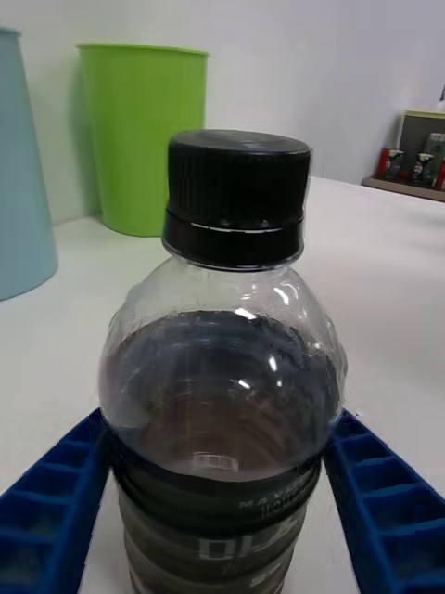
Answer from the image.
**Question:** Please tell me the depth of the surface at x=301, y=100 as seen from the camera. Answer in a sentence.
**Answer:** The surface at x=301, y=100 is at a depth of 87.1 cm.

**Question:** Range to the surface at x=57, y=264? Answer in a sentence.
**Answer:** The range from the camera to the surface at x=57, y=264 is 41.0 cm.

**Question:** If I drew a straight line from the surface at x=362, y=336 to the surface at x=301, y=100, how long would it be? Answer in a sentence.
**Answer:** The distance of the surface at x=362, y=336 from the surface at x=301, y=100 is about 74.8 cm.

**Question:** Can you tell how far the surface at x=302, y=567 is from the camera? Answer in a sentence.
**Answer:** The range from the camera to the surface at x=302, y=567 is 16.6 cm.

